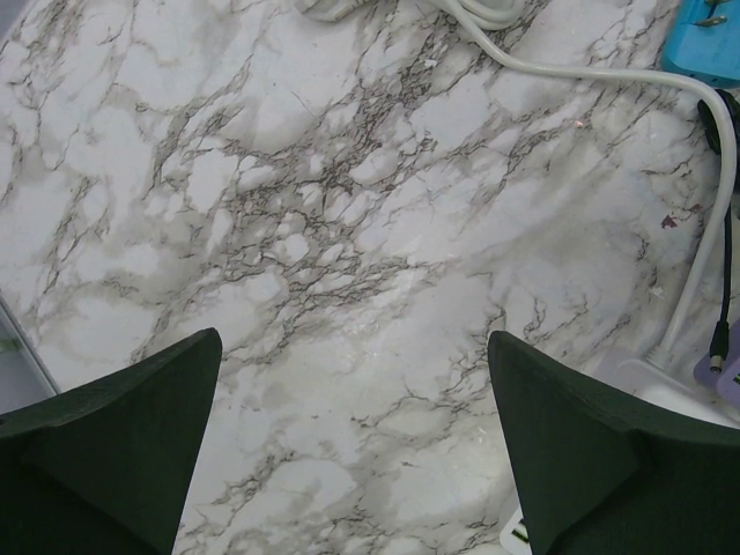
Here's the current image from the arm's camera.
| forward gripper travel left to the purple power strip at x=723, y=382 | 5 cm. |
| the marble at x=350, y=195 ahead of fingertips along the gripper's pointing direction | 20 cm. |
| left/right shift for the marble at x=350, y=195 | 1 cm to the left. |
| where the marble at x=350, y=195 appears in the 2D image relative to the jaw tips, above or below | Above. |
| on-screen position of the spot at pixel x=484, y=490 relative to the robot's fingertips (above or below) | Below. |
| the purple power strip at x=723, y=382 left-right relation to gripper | Right. |
